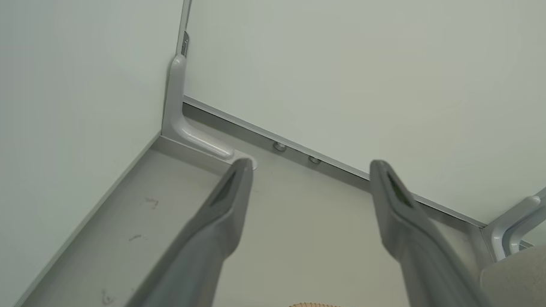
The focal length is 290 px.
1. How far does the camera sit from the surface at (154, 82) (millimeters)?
approximately 485 millimeters
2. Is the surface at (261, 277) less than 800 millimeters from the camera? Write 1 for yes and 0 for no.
1
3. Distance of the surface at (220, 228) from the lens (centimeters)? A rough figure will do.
approximately 8 centimeters
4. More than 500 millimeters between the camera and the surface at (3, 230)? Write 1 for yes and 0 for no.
0
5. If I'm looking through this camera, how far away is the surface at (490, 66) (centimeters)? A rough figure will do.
approximately 52 centimeters
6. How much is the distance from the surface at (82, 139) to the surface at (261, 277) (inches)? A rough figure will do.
approximately 15 inches
